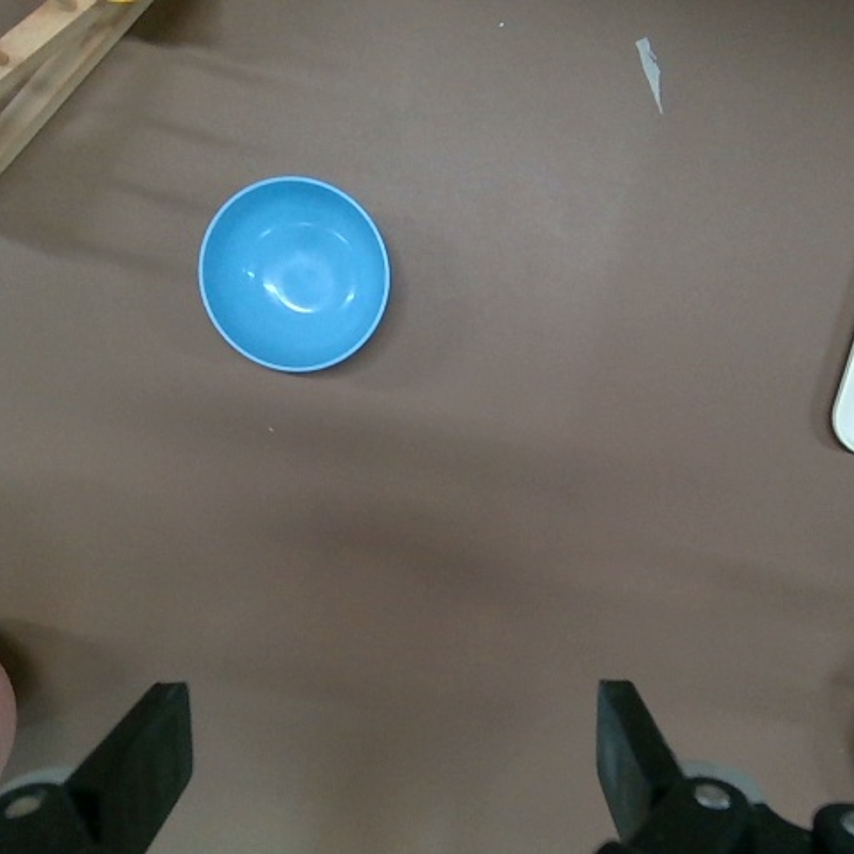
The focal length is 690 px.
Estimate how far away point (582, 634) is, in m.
0.595
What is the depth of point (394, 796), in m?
0.623
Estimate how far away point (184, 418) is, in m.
0.558
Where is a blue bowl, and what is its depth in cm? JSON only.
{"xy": [294, 271], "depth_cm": 52.3}
